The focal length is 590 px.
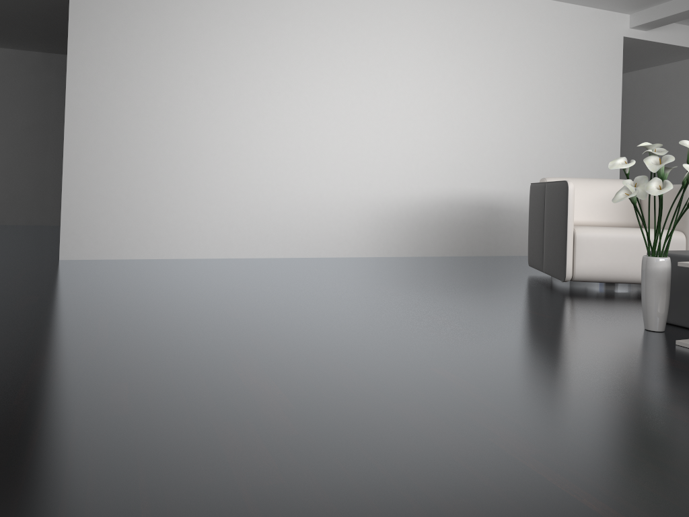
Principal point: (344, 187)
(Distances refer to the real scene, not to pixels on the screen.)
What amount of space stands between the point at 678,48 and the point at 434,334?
5.79 m

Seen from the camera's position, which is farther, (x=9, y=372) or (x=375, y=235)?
(x=375, y=235)

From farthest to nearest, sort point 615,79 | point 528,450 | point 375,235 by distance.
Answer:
1. point 615,79
2. point 375,235
3. point 528,450

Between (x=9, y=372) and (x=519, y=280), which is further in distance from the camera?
(x=519, y=280)

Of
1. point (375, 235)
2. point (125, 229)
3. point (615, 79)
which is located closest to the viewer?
point (125, 229)

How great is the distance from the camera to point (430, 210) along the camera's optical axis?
5311 mm

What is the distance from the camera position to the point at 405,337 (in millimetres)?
2229

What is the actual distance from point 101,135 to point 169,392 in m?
3.20

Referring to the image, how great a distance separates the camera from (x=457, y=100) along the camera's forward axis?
5415 mm

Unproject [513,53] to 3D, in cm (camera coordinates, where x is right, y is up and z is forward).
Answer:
(160, 127, 564)

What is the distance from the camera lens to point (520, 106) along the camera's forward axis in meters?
5.67

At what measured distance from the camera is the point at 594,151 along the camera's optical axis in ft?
19.7

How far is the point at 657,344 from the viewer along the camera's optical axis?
88.7 inches

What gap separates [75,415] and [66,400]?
11 centimetres

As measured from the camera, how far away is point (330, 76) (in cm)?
496

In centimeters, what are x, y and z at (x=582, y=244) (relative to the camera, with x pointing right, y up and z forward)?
(141, -34, 352)

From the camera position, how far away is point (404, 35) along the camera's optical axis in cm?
521

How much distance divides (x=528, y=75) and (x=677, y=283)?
3.45 metres

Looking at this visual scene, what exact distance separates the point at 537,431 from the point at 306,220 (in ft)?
11.8

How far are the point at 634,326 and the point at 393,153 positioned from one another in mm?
2883

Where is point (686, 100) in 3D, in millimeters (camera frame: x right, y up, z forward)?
(4043, 1024, 7000)

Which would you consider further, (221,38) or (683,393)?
(221,38)

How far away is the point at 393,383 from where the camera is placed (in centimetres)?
168
